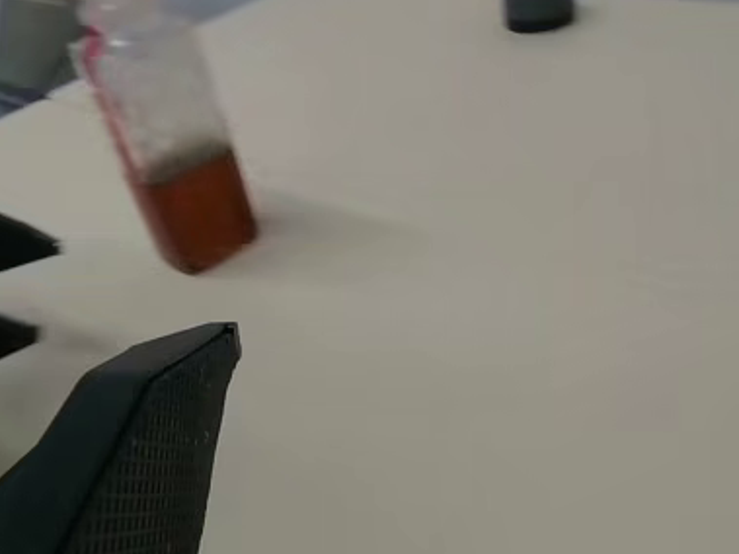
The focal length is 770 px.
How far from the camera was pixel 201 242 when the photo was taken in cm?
42.5

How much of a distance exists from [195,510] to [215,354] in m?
0.019

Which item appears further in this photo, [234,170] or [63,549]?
[234,170]

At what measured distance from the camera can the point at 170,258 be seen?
1.421 feet

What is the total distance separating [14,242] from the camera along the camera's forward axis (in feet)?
1.102

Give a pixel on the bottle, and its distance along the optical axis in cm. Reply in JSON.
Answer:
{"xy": [168, 143], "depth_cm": 39.1}

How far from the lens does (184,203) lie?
41.0cm

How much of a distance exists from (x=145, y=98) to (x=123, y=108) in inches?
0.45

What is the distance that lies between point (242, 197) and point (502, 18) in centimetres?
35.9

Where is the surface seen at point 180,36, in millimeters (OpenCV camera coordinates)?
(-91, -117, 378)

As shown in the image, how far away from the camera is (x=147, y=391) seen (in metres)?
0.074

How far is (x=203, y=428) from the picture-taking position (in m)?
0.090

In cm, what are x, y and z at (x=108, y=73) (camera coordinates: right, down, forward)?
(-12.3, -9.6, 36.9)

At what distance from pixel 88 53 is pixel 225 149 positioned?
0.262ft

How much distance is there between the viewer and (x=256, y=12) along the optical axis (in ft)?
2.677

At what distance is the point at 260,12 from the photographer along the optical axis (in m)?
0.813

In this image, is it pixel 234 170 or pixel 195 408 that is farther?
pixel 234 170
